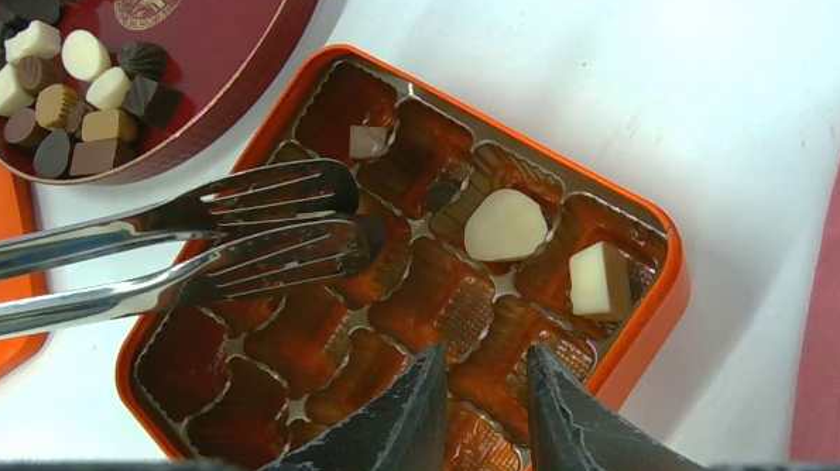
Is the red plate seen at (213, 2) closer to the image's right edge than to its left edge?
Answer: No.
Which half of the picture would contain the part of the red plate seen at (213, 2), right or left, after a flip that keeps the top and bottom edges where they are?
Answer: Right.
